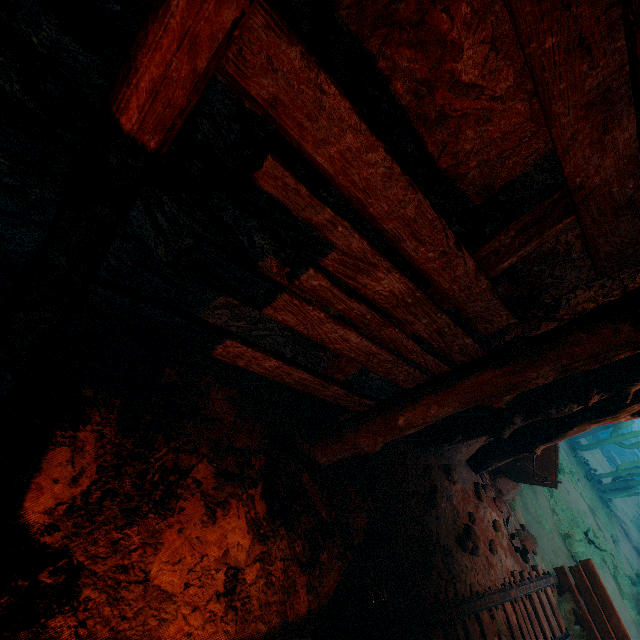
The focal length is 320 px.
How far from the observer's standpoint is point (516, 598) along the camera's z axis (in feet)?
15.2

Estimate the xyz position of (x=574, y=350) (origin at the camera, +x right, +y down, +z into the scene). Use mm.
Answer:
(1611, 193, 2025)

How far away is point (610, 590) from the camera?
34.8 ft

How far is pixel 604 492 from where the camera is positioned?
19.1m

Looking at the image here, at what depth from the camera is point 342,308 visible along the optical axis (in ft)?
6.12

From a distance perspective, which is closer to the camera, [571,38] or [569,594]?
[571,38]

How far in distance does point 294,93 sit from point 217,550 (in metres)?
2.59

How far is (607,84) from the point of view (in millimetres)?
1067

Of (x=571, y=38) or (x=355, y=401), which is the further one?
(x=355, y=401)

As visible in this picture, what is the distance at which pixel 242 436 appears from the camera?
111 inches

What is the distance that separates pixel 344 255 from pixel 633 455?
5801 cm

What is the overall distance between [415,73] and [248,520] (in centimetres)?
287

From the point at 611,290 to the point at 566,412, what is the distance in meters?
1.74

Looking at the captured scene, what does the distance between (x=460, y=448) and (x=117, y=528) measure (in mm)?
4656

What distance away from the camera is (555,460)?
19.6ft

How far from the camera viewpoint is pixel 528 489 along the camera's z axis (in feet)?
31.2

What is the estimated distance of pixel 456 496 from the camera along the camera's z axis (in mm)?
4781

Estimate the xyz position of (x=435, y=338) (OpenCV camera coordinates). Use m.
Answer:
(0.79, 0.13, 2.18)

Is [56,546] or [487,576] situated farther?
[487,576]

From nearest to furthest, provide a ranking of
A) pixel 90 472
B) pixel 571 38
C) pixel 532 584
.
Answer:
pixel 571 38, pixel 90 472, pixel 532 584

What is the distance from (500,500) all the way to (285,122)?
7182 millimetres

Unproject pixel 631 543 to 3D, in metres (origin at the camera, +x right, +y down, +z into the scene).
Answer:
(17.92, 12.86, 18.41)

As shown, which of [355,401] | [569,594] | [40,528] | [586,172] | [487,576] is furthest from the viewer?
[569,594]
